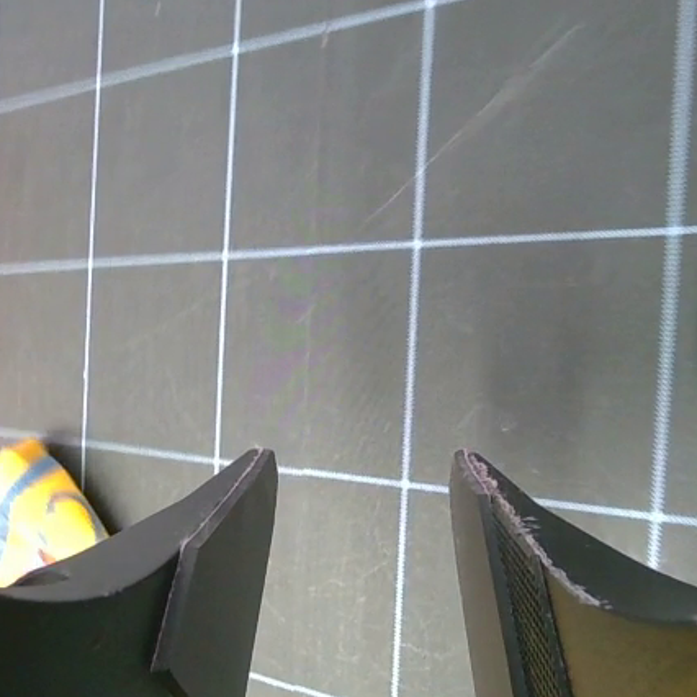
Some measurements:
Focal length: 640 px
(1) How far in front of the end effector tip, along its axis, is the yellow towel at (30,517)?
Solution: 0.09 m
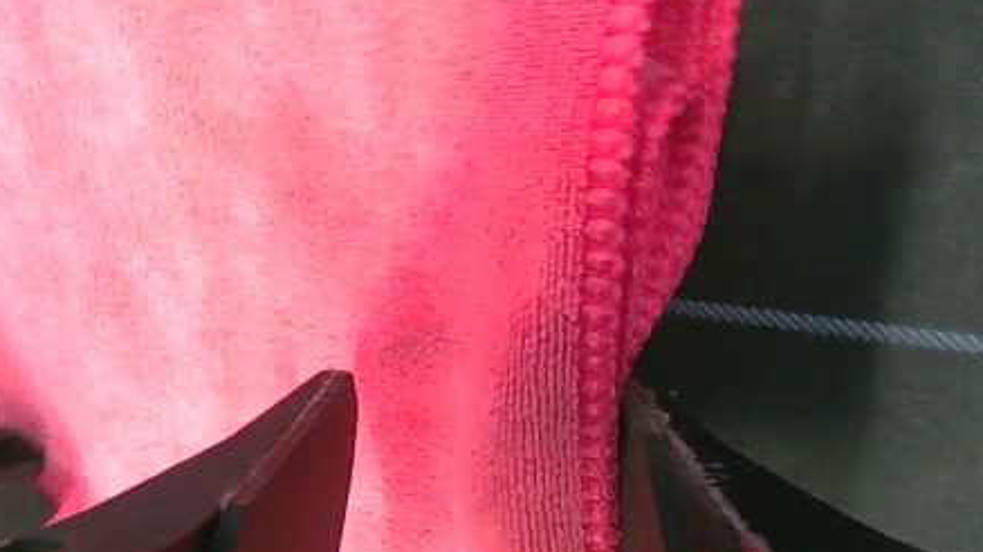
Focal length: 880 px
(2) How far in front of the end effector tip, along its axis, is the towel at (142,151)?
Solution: 0.04 m
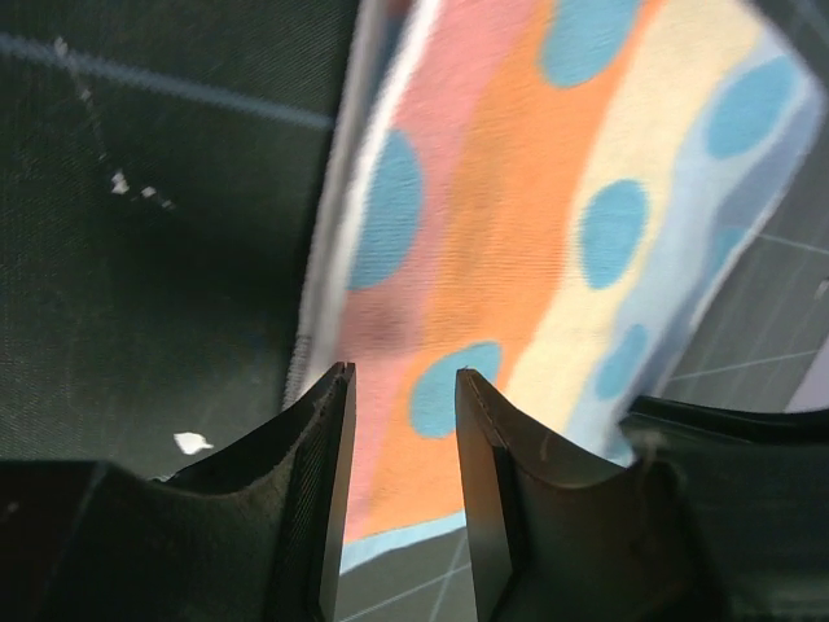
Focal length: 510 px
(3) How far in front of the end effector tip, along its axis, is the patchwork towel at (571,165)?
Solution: 0.08 m
